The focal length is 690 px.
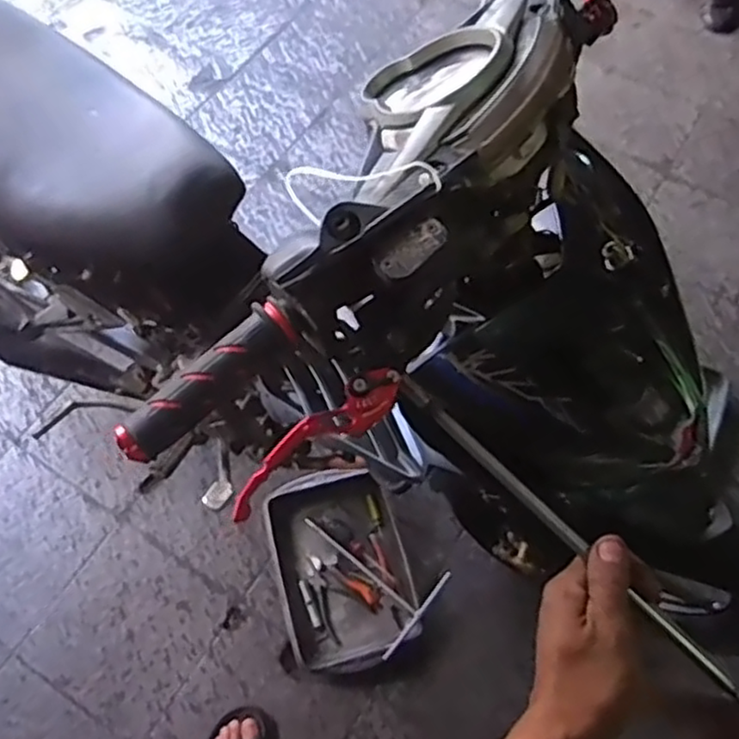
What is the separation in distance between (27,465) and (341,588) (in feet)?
2.273

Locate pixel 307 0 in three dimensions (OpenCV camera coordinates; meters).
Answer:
(-0.188, -1.121, 2.082)

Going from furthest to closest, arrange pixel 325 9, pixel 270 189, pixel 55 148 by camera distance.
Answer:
pixel 325 9, pixel 270 189, pixel 55 148

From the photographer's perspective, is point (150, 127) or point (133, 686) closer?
point (150, 127)

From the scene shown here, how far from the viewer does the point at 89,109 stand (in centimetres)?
86.6

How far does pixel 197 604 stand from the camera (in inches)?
51.66

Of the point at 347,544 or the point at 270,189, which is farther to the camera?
the point at 270,189

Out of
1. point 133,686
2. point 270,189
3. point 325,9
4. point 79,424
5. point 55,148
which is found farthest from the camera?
point 325,9

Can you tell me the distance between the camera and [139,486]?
4.604 feet

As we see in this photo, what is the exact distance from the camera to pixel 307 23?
2.029 meters

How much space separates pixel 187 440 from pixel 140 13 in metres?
1.503

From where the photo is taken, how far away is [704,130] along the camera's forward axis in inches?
72.85

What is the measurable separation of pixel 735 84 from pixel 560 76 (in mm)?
1800

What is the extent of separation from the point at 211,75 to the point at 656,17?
1.322 meters

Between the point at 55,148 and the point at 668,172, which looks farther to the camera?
the point at 668,172

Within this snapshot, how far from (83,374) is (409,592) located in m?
0.711

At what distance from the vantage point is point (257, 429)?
1.087 meters

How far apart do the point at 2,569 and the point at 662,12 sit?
225.0 centimetres

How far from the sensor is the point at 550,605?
1.413 feet

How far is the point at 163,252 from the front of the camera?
2.893 feet

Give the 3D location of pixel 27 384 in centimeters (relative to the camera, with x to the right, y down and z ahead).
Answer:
(-73.9, 3.3, 149.1)

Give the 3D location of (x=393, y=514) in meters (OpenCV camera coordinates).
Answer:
(0.047, 0.283, 1.356)

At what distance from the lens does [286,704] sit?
4.034 ft
